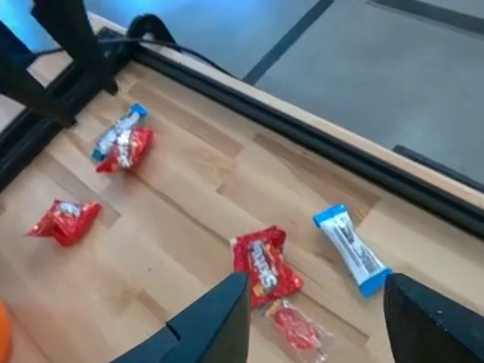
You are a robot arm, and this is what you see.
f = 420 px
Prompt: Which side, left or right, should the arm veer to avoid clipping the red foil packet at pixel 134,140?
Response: Right.

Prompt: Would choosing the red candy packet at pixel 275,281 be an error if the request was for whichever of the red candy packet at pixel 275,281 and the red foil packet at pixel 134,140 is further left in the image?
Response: Yes.

